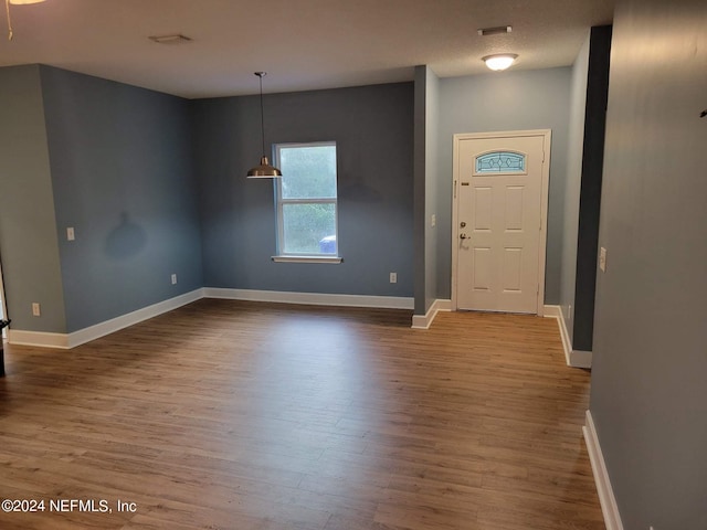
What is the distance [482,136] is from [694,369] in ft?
14.8

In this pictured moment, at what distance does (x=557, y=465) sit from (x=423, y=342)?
83.3 inches

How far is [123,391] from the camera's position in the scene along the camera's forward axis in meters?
3.63

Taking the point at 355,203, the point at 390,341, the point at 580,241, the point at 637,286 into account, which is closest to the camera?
the point at 637,286

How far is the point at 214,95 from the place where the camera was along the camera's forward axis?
6043 millimetres

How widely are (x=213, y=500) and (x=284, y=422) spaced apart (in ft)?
2.67

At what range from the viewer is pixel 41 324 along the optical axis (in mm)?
4656

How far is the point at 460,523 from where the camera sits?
213 centimetres

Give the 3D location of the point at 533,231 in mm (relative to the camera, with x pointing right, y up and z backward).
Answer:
(1986, 373, -5355)

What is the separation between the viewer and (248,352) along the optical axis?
14.5 ft

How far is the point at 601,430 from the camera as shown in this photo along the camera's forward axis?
2.44 m

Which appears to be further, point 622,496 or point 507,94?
point 507,94

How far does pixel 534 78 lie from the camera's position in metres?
5.06

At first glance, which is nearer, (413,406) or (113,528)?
(113,528)

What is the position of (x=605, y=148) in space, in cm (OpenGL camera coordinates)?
(141, 65, -270)

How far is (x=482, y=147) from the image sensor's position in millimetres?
5363

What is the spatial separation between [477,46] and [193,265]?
14.5 ft

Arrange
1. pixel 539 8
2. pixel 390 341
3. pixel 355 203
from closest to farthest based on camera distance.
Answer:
pixel 539 8, pixel 390 341, pixel 355 203

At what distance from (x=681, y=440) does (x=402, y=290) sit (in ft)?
15.2

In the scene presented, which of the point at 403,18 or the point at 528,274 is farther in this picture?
the point at 528,274

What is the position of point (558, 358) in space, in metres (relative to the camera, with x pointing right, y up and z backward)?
(1.75, -0.80, -4.14)

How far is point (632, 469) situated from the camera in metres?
1.77

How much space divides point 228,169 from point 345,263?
2.00m
